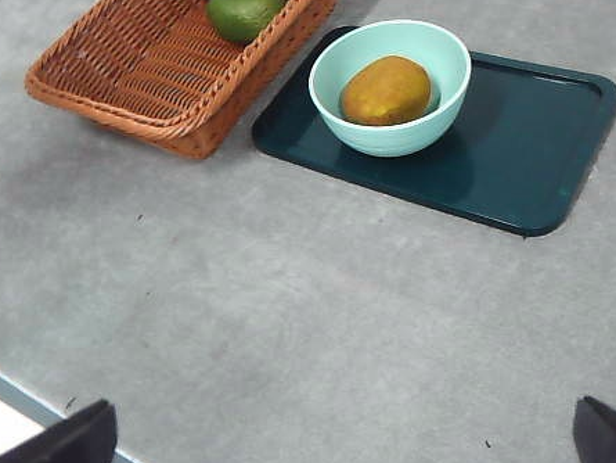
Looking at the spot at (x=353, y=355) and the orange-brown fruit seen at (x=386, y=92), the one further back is the orange-brown fruit seen at (x=386, y=92).
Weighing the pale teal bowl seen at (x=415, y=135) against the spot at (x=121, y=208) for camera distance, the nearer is the pale teal bowl seen at (x=415, y=135).
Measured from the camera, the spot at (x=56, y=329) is 46.5 centimeters away.
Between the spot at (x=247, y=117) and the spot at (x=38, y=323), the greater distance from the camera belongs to the spot at (x=247, y=117).
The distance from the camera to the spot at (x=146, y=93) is 59.4 centimeters.
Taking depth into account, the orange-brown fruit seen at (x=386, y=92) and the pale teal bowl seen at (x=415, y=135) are 4.5 centimeters apart.
